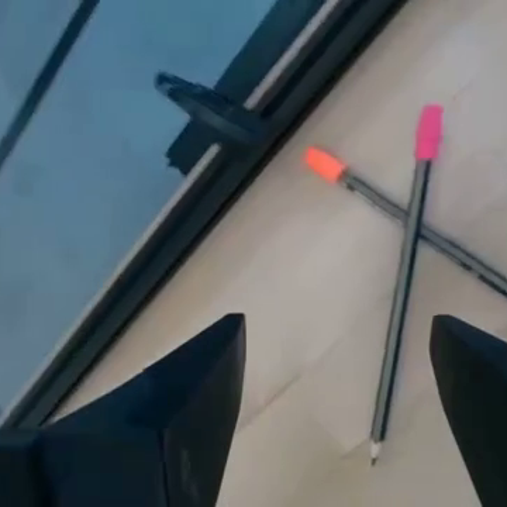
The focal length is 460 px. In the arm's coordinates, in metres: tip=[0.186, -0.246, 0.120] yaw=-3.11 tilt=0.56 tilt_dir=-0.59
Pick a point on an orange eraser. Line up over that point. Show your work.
Orange eraser: at (326, 164)
Going straight down, the gripper lands at: (439, 278)
Error right in the image ≈ -0.058 m
Error up in the image ≈ 0.059 m
Image right, in the arm's axes = (cos(yaw), sin(yaw)) = (cos(-3.11), sin(-3.11)) = (-1.000, -0.032)
Image up, in the arm's axes = (-sin(yaw), cos(yaw)) = (0.032, -1.000)
Move = error right × image right + error up × image up = -0.058 × (-1.000, -0.032) + 0.059 × (0.032, -1.000) = (0.060, -0.057) m
New position = tip + move = (0.186, -0.246) + (0.060, -0.057) = (0.246, -0.303) m
Length of the move = √(0.060² + (-0.057)²) = 0.083 m
Already lined up (within 0.02 m)? 0.083 ≥ 0.02, so no
